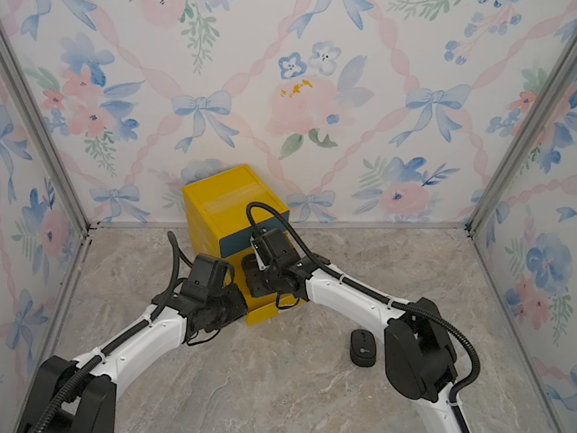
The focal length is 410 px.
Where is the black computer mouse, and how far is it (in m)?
(363, 342), 0.967 m
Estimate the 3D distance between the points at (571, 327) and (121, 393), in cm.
94.9
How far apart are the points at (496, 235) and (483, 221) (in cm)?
5.7
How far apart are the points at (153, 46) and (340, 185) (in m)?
0.595
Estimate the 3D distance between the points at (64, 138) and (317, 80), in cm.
64.4
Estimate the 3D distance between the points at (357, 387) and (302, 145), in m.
0.617
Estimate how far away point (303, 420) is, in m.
0.876
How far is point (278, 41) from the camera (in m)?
0.878
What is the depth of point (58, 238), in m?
1.153
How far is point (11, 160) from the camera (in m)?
0.923
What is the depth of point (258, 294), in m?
0.901
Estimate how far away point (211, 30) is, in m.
0.863
